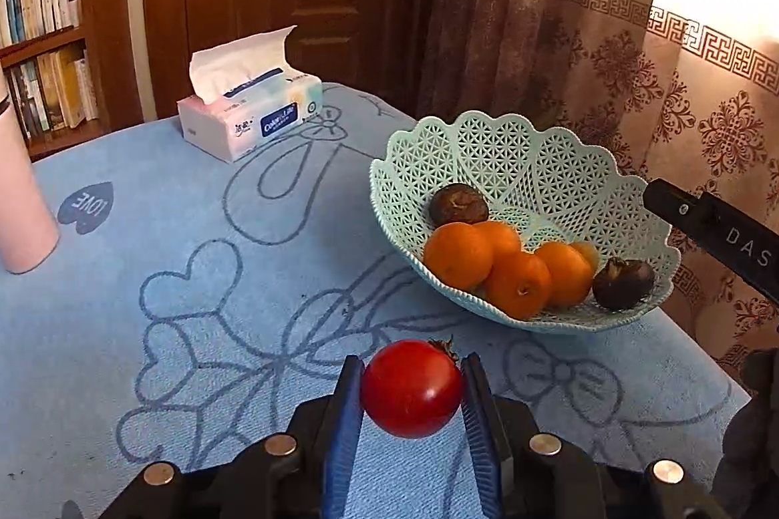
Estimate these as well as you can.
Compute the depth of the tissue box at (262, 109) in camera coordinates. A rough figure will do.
about 346 mm
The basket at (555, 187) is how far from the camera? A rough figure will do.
about 333 mm
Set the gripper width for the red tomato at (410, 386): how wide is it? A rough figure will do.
about 27 mm
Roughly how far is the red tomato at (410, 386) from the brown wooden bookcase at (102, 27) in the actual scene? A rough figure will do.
about 1078 mm
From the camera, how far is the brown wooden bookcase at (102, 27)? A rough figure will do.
about 641 mm
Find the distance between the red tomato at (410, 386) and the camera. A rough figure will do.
about 103 mm
